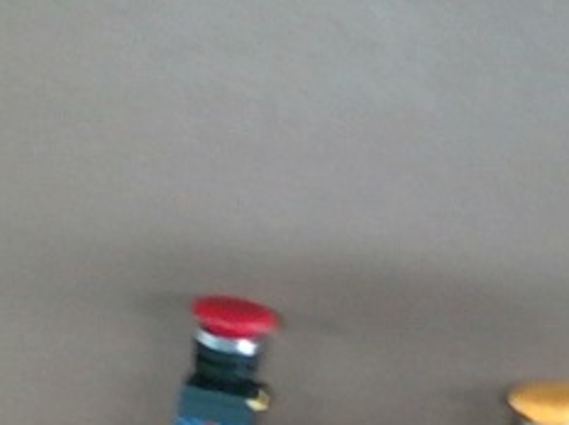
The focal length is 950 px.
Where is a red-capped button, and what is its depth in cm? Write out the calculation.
Pixel: (223, 316)
Endpoints: (196, 317), (277, 317)
Size in pixels = 277 − 196 = 81 px
Real size ≈ 3.6 cm
Distance = focal length × real size / size in pixels = 950 × 3.6 / 81 = 42.2 cm
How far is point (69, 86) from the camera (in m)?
0.43
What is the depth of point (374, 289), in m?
0.44
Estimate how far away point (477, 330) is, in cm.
44.0
